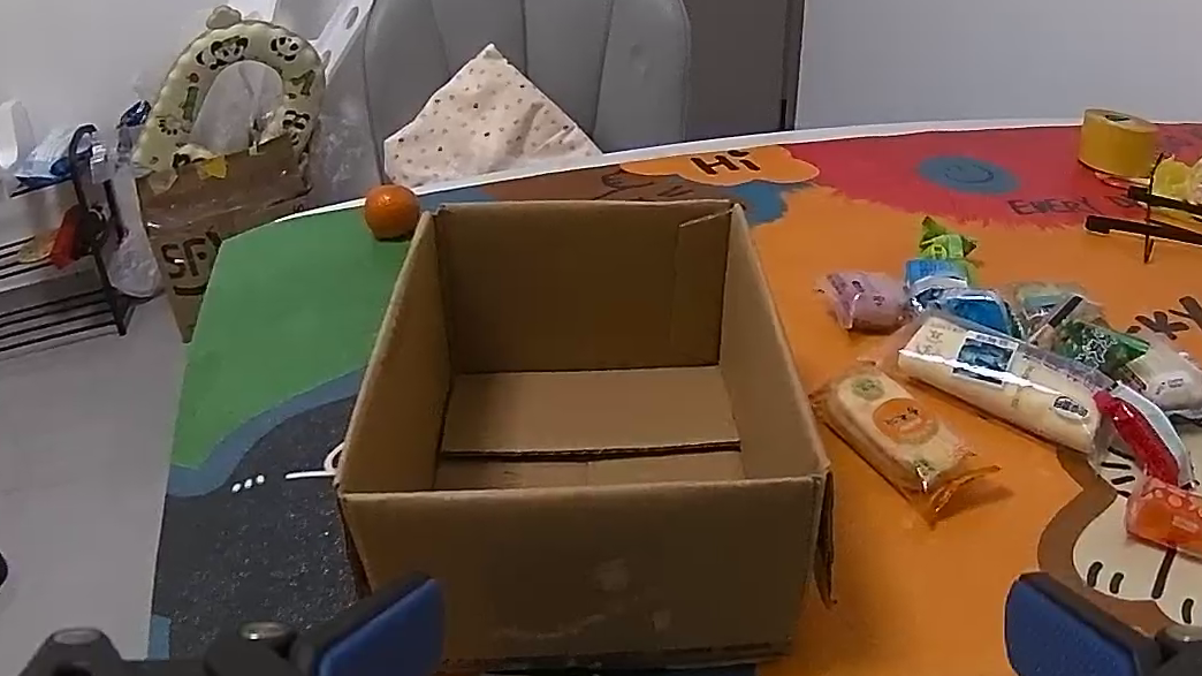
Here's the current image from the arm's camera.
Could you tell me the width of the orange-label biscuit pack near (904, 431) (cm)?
3.9
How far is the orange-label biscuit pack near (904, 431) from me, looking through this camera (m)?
0.404
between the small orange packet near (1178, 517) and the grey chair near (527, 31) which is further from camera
grey chair
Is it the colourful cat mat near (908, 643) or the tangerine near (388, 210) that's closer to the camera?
colourful cat mat
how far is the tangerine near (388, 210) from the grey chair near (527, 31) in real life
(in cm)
70.3
